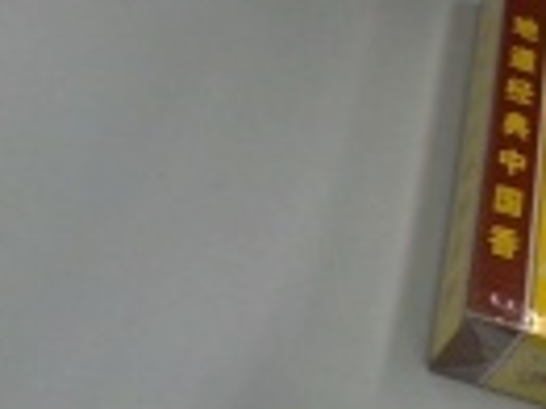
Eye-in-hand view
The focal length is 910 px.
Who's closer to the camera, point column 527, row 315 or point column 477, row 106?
Point column 527, row 315
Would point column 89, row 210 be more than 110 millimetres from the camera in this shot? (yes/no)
Yes
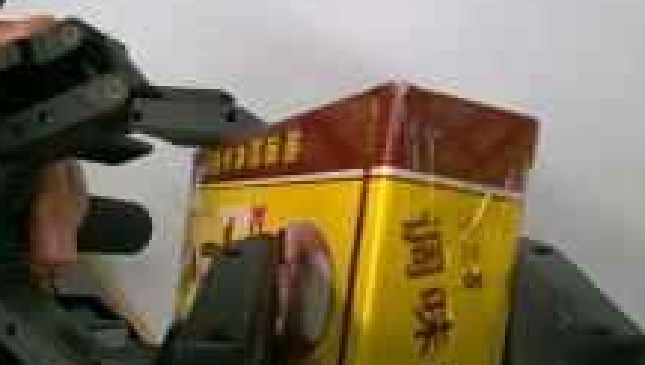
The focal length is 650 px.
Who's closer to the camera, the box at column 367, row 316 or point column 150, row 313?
The box at column 367, row 316
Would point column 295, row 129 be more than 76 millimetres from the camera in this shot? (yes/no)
Yes
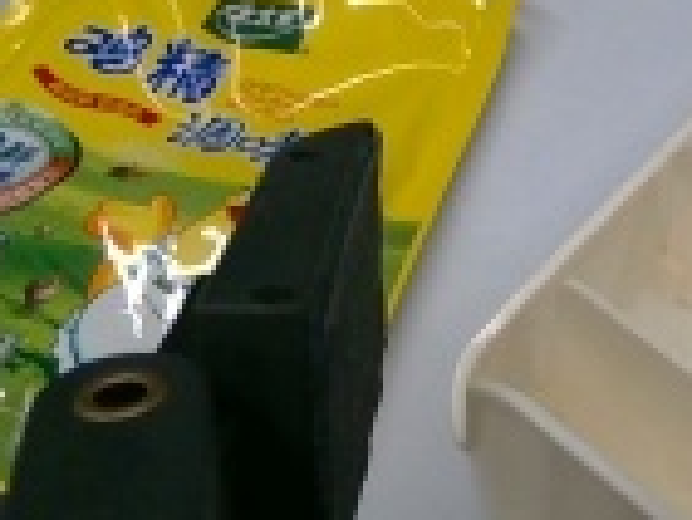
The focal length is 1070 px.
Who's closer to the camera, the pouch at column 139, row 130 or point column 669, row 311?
Point column 669, row 311
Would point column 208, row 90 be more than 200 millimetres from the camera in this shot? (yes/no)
Yes
